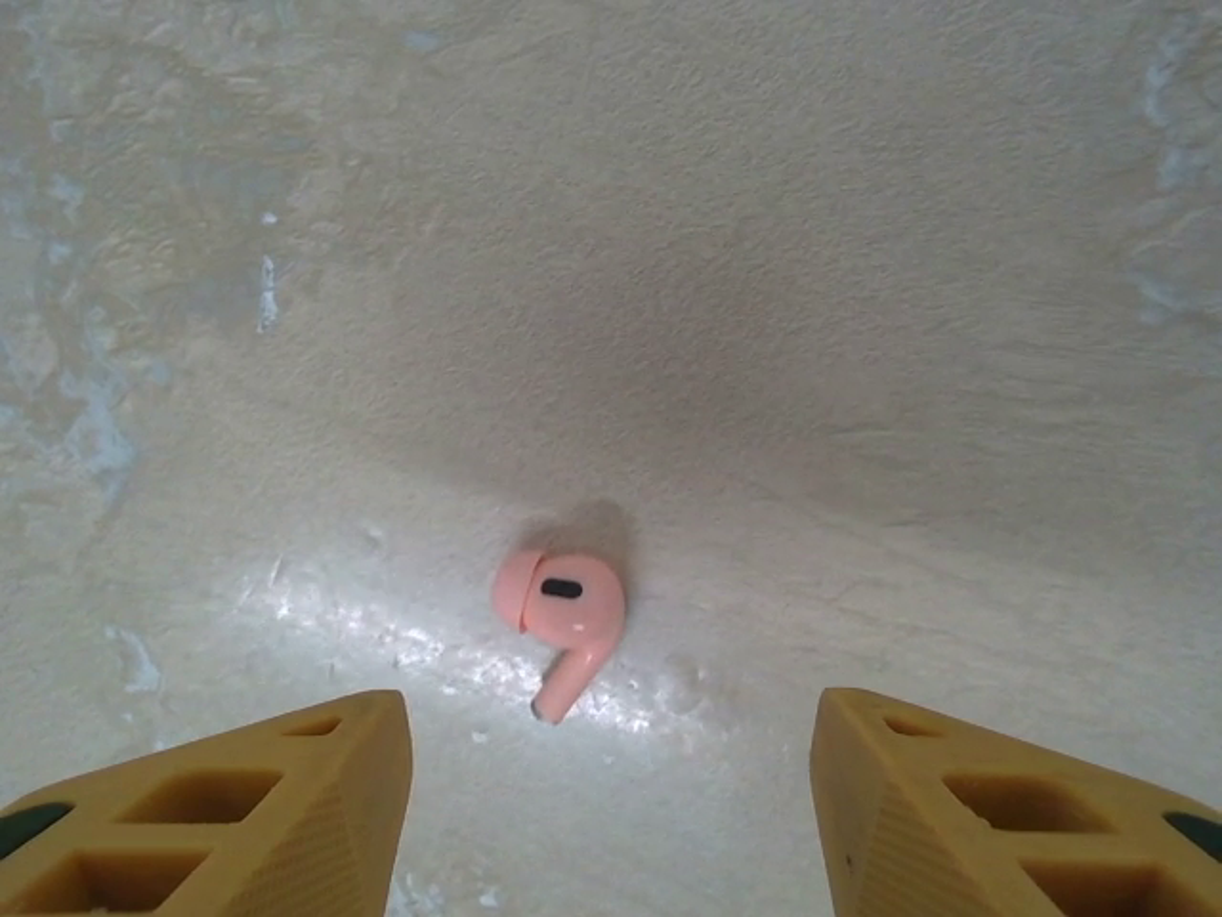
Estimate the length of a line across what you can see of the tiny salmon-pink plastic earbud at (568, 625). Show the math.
Real size ~ 2.4 cm
Edge pixels: (541, 552), (590, 680)
Apparent size = sqrt((590 - 541)**2 + (680 - 552)**2) = 137 px
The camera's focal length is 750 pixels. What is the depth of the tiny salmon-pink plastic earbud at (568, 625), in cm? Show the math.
Depth = focal length * real size / apparent size = 750 * 2.4 / 137 = 13.1 cm
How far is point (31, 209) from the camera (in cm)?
12.6
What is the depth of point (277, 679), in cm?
14.2
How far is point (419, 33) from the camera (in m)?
0.11
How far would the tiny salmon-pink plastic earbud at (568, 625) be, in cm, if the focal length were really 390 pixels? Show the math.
Depth = focal length * real size / apparent size = 390 * 2.4 / 137 = 6.8 cm
